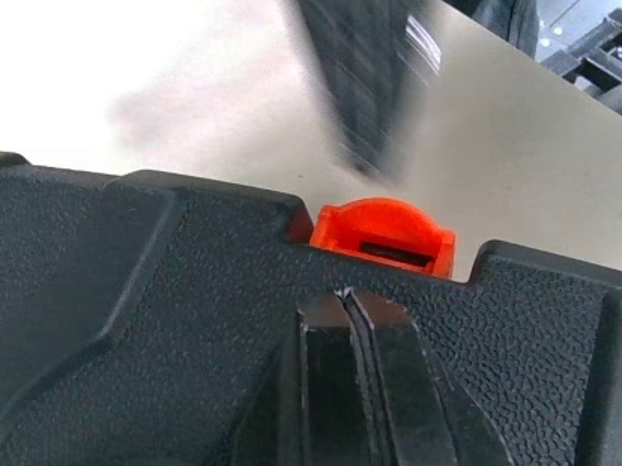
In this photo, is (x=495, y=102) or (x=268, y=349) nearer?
(x=268, y=349)

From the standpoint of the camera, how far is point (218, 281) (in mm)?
109

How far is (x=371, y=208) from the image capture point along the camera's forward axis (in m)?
0.128

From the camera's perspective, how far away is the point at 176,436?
3.71 inches

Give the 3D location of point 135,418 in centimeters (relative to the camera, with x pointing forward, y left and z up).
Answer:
(9.7, 2.9, -3.1)

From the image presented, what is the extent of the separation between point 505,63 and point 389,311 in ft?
0.454

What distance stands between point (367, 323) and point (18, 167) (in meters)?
0.091

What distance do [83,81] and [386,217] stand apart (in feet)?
0.481

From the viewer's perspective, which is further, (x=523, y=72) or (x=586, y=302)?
(x=523, y=72)

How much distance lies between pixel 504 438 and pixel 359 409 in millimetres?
36

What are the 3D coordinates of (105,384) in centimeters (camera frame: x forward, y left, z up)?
(10.1, 3.6, -2.6)

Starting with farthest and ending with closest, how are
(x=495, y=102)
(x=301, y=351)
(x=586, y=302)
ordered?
(x=495, y=102) > (x=586, y=302) > (x=301, y=351)

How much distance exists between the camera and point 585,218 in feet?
0.548

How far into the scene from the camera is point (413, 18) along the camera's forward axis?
9.0 centimetres

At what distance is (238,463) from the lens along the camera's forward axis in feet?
0.199

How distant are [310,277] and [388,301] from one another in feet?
0.049

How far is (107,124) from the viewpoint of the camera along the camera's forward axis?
209 mm

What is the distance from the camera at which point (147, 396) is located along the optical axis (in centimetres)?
9.9

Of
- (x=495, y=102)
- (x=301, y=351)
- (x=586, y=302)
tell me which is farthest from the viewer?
(x=495, y=102)

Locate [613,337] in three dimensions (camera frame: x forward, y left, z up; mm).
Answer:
(94, -48, -17)

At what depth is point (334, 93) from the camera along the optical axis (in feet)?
0.294

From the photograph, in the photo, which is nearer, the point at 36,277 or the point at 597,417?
the point at 597,417

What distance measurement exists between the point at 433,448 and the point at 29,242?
95mm
